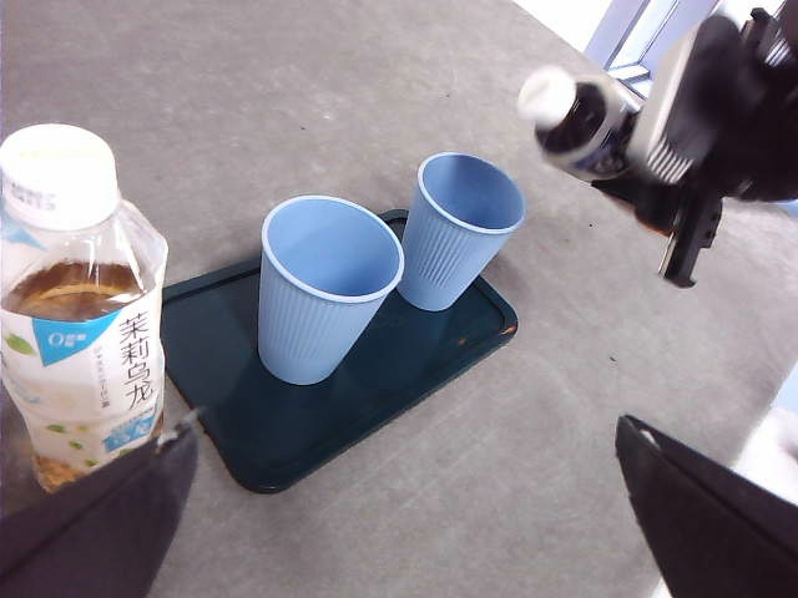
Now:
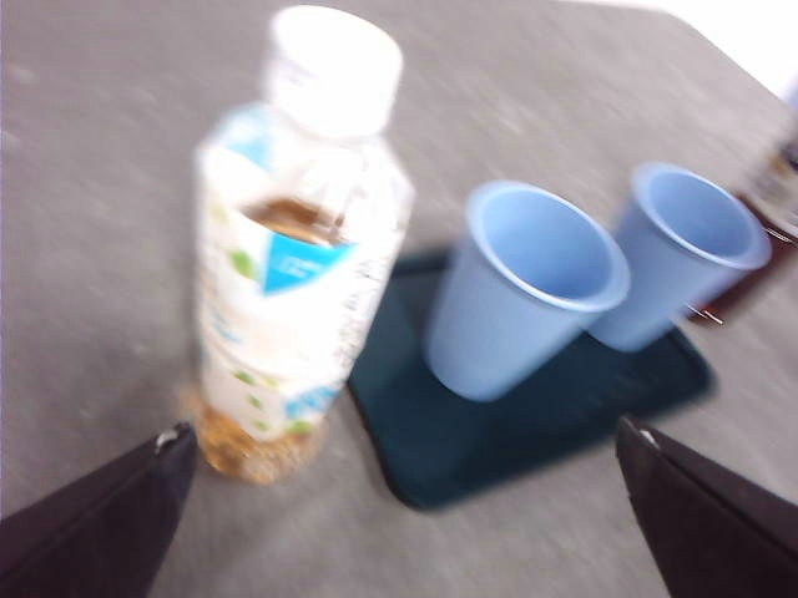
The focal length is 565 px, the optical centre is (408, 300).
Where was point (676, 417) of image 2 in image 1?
[484, 357]
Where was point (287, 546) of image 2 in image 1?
hidden
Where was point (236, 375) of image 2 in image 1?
[49, 428]
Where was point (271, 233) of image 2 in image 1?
[34, 320]
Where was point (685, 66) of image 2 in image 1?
[488, 29]
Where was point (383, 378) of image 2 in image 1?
[219, 383]
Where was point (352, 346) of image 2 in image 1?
[145, 382]
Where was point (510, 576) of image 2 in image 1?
[350, 525]
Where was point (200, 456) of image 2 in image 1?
[46, 495]
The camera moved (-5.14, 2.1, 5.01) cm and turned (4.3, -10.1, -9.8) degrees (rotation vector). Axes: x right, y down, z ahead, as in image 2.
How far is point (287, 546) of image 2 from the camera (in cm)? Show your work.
Same point in image 1: hidden, so can't triangulate
Estimated depth ~ 26.2 cm
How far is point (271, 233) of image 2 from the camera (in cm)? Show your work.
Same point in image 1: (34, 320)
Lens distortion: small
Corrected for the turn = (34, 320) rotated by (-4.3, 10.1, 9.8) degrees = (161, 308)
Parallax in x = 161 - 271 = -110 px
Pixels from centre = 161 - 408 = -247 px
Depth = (focal length * move right - pixels from centre * move ahead) / parallax = (565 * (-5.14) - (-247) * 5.01) / (-110) = (-2904.1 - (-1237.47)) / (-110) = -1666.63 / (-110) = 15.2 cm
